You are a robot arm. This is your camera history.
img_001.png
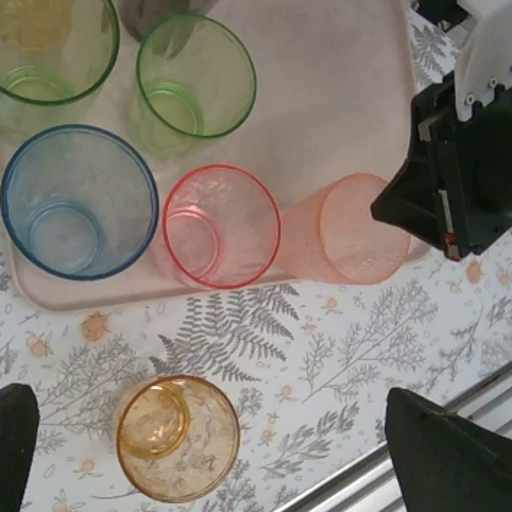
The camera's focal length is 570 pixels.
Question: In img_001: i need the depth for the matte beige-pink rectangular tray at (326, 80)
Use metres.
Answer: 0.506

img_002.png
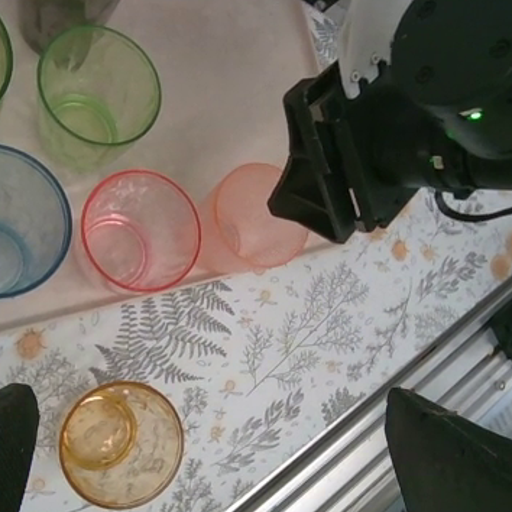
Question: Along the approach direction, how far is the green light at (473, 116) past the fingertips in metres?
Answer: 0.115

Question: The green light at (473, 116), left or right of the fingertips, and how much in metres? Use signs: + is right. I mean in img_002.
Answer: 0.098

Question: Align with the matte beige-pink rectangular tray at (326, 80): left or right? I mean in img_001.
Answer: right

